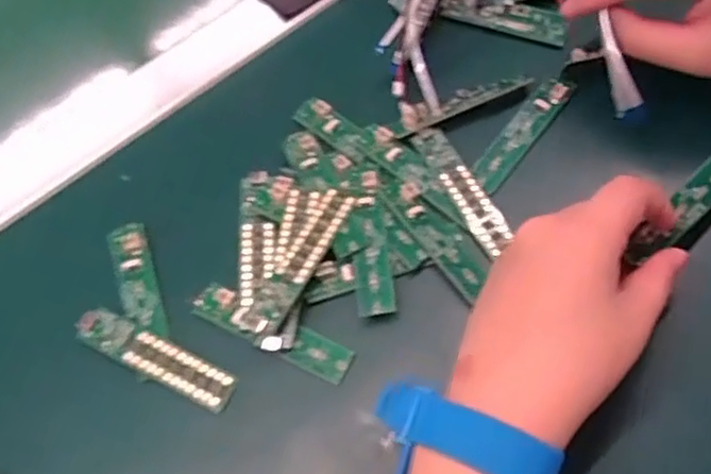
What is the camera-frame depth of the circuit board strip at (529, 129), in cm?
39.8
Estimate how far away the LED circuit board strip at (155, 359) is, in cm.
35.1
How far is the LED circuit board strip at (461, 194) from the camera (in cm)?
38.2
